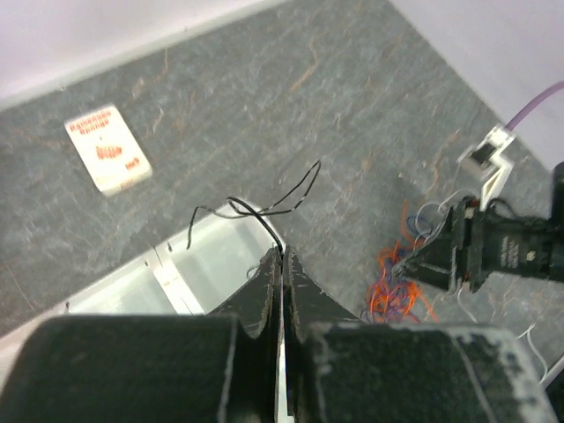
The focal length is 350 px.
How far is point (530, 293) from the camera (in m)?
0.485
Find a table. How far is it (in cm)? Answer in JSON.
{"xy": [352, 106], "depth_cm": 55.4}
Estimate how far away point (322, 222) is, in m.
0.478
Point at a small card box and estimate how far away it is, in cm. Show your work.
Location: (107, 150)
Edges: (83, 162), (132, 136)
Apparent span = √((132 - 83)² + (162 - 136)²) = 55 px
Physical span ≈ 6.8 cm
Distance = focal length · physical span / apparent span = 350 · 6.8 / 55 = 43.3 cm
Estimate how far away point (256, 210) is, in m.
0.470
